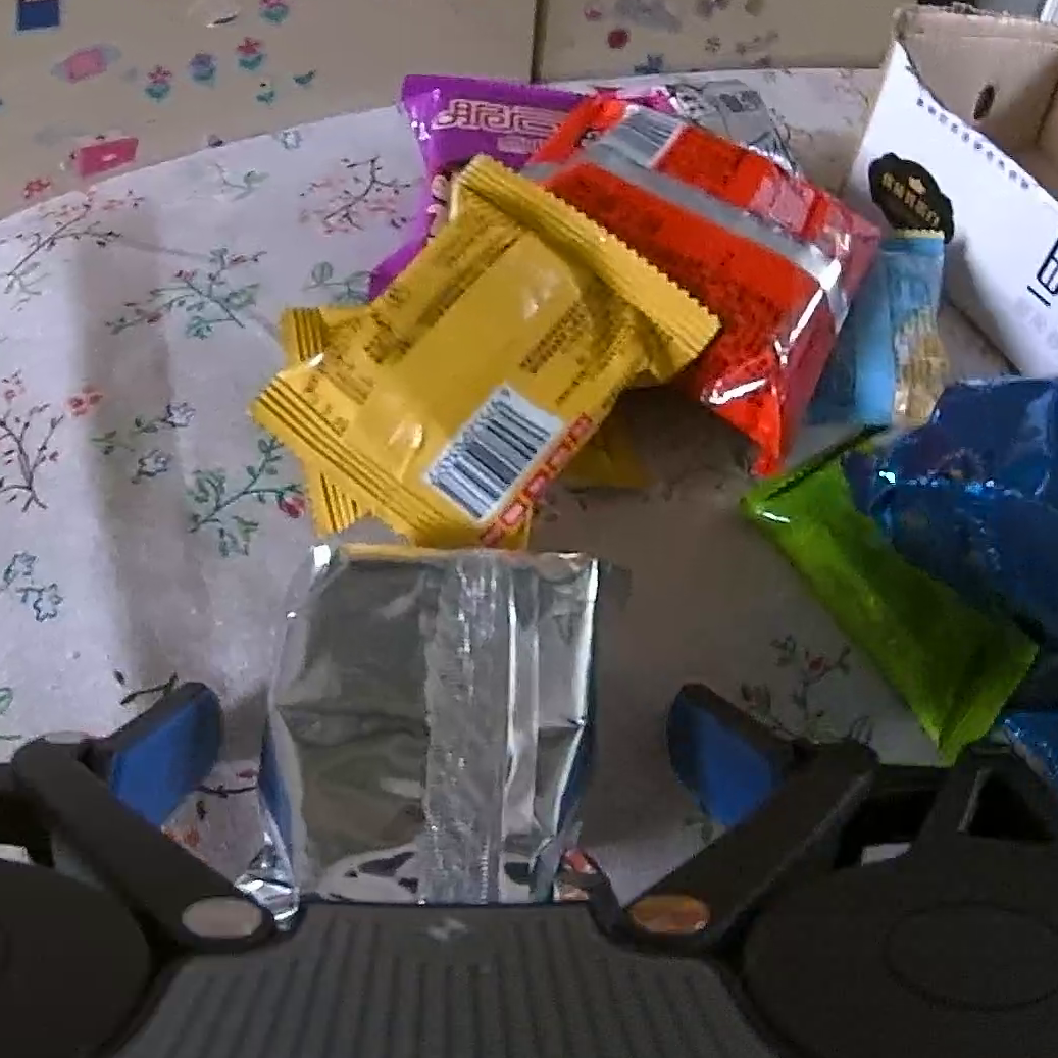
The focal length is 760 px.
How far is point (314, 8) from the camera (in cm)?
24.4
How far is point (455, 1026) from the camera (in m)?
0.05
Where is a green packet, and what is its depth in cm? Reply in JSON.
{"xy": [956, 660], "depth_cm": 14.4}
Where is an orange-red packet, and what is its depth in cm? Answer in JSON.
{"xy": [741, 232], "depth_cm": 17.1}
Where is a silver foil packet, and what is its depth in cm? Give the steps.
Position in the image: (430, 702)
Edge pixels: (268, 724), (589, 746)
Apparent size = √((589 - 268)² + (746 - 724)²) = 322 px
Real size ≈ 5.4 cm
Distance from the camera = focal length × real size / apparent size = 760 × 5.4 / 322 = 12.7 cm
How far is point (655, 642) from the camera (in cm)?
16.2
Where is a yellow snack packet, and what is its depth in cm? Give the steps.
Position in the image: (446, 402)
Edge pixels: (392, 283), (575, 451)
Apparent size = √((575 - 392)² + (451 - 283)²) = 248 px
Real size ≈ 5.1 cm
Distance from the camera = focal length × real size / apparent size = 760 × 5.1 / 248 = 15.6 cm
